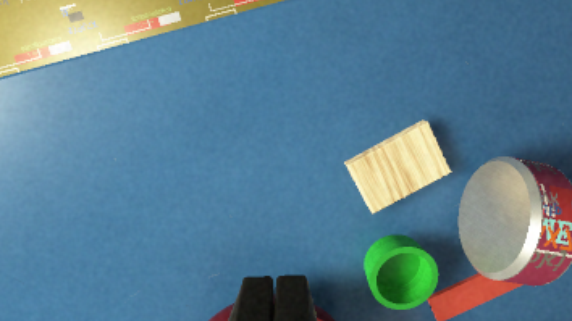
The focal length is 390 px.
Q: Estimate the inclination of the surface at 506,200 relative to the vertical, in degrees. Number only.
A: 0
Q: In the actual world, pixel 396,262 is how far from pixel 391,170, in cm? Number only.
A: 8.1
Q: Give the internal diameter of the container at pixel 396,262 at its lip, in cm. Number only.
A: 4.4
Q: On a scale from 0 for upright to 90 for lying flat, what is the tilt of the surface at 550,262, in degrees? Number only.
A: 76
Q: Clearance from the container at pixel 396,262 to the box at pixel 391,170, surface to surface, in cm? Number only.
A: 2.7
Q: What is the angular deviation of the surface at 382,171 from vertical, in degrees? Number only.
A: 90
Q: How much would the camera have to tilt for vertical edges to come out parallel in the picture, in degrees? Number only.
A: 75
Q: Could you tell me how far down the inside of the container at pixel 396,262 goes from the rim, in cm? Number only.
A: 2.0
